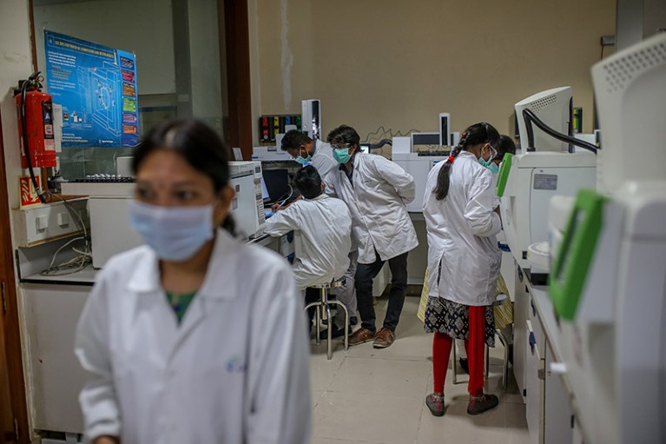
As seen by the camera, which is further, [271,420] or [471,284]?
[471,284]

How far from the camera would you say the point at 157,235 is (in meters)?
1.06

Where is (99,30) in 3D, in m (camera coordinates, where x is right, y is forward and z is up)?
(-1.80, 4.55, 1.47)

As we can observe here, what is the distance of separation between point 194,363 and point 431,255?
77.9 inches

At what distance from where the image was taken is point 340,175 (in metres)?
3.95

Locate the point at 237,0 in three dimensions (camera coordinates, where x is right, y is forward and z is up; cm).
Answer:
(-82, 505, 189)

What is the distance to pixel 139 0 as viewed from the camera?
15.4 ft

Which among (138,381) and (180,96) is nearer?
(138,381)

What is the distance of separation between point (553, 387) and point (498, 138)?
4.37 ft

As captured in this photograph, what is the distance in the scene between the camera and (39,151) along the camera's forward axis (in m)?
2.49

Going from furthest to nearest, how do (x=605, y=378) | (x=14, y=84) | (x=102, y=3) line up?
(x=102, y=3), (x=14, y=84), (x=605, y=378)

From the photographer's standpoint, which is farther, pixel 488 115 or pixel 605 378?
pixel 488 115

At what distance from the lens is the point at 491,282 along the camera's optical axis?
275 centimetres

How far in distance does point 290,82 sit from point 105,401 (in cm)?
446

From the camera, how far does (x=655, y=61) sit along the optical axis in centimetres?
121

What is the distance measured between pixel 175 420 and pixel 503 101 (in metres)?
4.42

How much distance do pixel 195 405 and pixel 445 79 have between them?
4.39 metres

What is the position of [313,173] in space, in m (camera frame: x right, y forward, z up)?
(-0.12, 3.46, 0.29)

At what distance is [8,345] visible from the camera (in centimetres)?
246

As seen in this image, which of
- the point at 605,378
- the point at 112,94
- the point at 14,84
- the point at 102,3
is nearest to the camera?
the point at 605,378

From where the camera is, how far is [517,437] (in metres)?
2.63

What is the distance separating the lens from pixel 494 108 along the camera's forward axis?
16.2 feet

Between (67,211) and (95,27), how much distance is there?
239 centimetres
